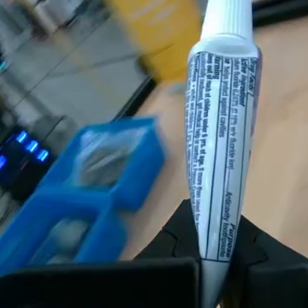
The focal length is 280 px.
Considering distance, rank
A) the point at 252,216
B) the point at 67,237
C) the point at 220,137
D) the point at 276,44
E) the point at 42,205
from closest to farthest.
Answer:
the point at 220,137 → the point at 252,216 → the point at 67,237 → the point at 42,205 → the point at 276,44

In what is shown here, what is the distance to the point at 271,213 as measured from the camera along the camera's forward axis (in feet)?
0.770

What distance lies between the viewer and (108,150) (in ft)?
1.206

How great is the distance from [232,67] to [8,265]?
0.368m

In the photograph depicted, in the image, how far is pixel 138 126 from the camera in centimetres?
35.1

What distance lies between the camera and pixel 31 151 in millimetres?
2351

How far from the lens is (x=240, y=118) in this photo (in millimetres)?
67

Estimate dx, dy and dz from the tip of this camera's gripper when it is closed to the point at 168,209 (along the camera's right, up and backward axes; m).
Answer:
(-0.003, -0.041, -0.197)

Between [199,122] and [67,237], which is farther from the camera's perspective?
[67,237]

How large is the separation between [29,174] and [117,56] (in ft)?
6.880

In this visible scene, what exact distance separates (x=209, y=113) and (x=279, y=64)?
357 millimetres

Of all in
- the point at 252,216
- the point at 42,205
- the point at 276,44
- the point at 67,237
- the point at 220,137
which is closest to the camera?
the point at 220,137

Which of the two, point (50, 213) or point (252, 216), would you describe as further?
point (50, 213)

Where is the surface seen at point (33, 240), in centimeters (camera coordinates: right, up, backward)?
(-15.0, -10.9, -35.8)

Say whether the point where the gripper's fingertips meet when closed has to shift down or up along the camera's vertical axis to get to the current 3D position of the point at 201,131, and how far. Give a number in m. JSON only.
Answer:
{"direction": "up", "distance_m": 0.026}

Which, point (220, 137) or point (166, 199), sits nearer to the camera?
point (220, 137)

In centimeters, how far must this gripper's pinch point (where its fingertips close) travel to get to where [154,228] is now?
20.0

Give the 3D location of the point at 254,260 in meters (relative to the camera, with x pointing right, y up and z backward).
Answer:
(0.022, -0.023, -0.058)

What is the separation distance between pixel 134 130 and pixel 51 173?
0.131 m

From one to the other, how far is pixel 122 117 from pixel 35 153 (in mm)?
2106

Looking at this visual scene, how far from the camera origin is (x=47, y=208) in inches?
14.40

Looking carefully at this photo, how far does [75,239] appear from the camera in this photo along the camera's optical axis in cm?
28.7

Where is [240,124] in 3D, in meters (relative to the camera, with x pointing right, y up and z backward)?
(0.021, 0.007, -0.067)

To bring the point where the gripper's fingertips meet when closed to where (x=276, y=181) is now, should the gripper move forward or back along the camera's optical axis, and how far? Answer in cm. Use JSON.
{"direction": "forward", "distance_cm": 14.5}

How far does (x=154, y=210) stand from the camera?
12.44 inches

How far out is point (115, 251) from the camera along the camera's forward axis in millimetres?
286

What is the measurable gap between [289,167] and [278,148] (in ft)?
0.093
